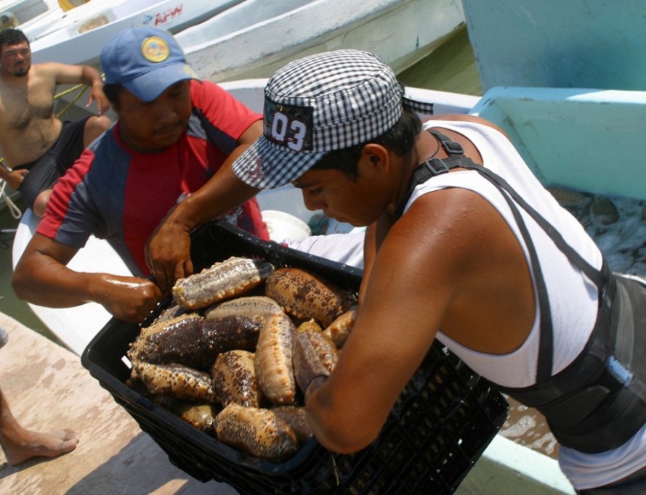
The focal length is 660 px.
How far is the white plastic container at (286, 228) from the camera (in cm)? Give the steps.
Endpoints: (266, 227), (309, 227)
Physical span ≈ 33.8 cm
Span in the image = 309 - 266 = 43 px
Depth = focal length · physical span / span in the image = 660 · 33.8 / 43 = 518.8 cm
